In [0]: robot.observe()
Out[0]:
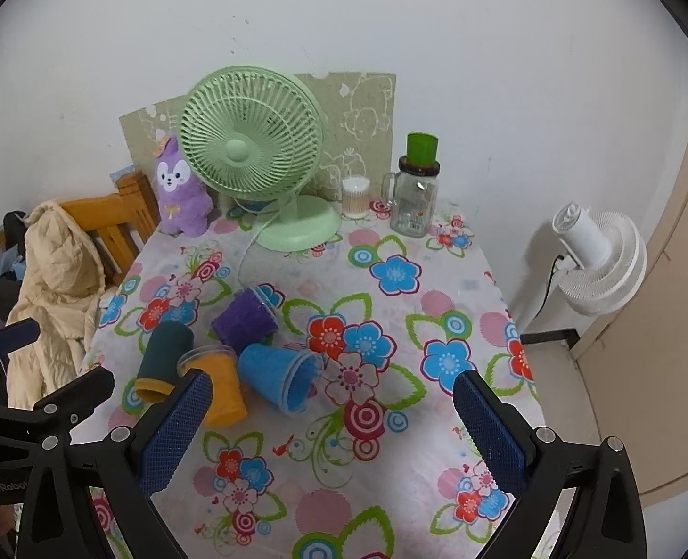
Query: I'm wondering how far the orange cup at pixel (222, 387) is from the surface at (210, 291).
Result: 0.219 m
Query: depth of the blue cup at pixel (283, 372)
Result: 0.280 m
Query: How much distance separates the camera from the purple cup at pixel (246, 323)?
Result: 0.340 m
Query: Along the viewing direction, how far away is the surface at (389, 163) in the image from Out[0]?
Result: 0.580 m
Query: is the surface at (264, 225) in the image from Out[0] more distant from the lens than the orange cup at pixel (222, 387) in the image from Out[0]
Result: yep
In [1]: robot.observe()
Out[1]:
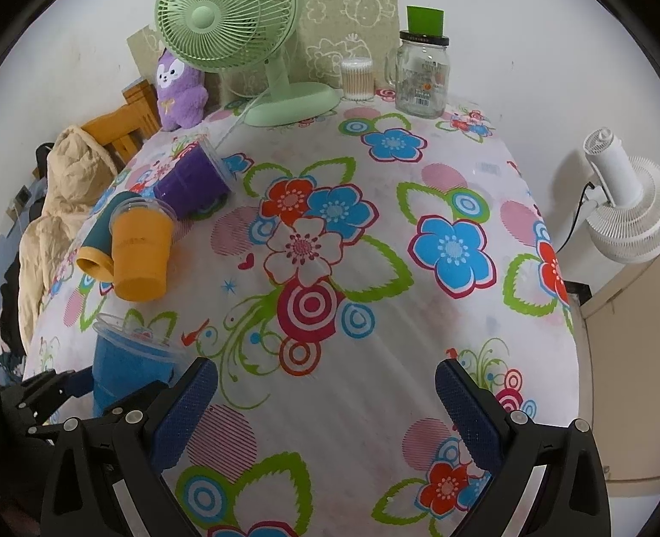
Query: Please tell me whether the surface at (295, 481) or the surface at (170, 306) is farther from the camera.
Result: the surface at (170, 306)
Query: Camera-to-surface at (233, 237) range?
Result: 0.243 m
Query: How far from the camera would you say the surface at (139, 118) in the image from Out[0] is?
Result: 0.449 m
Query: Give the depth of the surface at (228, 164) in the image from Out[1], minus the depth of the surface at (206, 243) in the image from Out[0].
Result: -0.224 m
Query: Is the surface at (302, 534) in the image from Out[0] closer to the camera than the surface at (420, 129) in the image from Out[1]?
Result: yep
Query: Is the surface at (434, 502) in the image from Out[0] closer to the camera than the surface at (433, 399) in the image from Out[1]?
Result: nope
